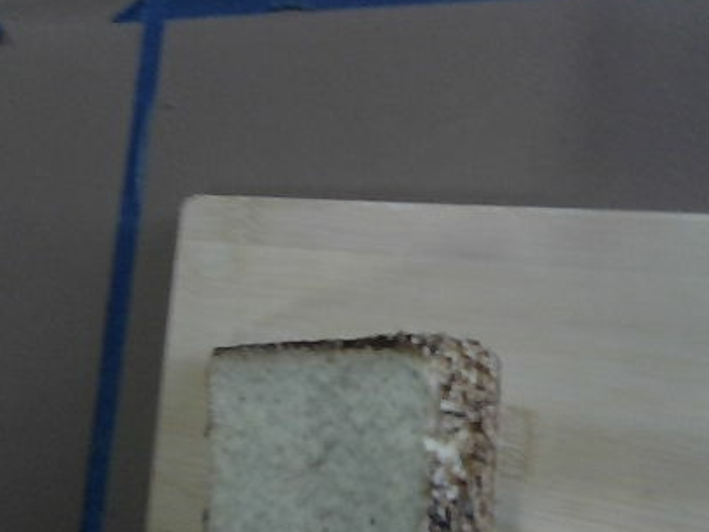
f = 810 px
### From the camera, how far is the spot at [361, 419] in millimetres? Tell me briefly.
Depth: 155 mm.

### how far away is the spot at [298, 238] from the camera in this shot
I need it in millimetres. Tell me briefly.
Roughly 253 mm from the viewpoint.

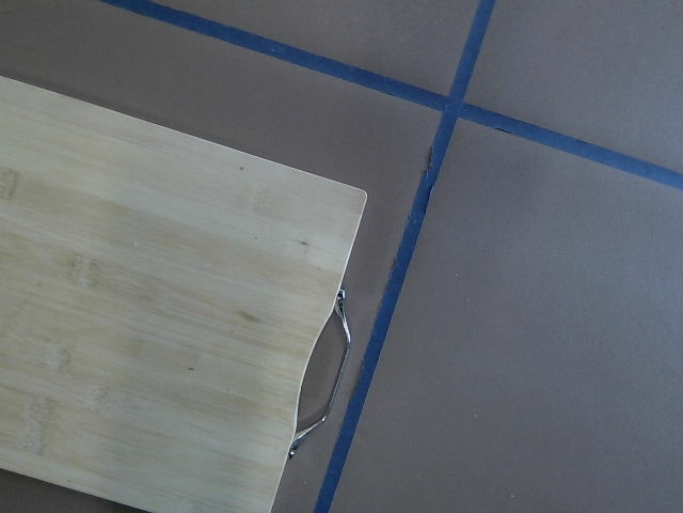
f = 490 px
### From the camera, how far is the spot at [582, 323] in millimetres? Tell me briefly.
Depth: 334 mm.

### how far away is the spot at [560, 269] from the camera in this shot
I need it in millimetres. Tell me briefly.
Roughly 332 mm from the viewpoint.

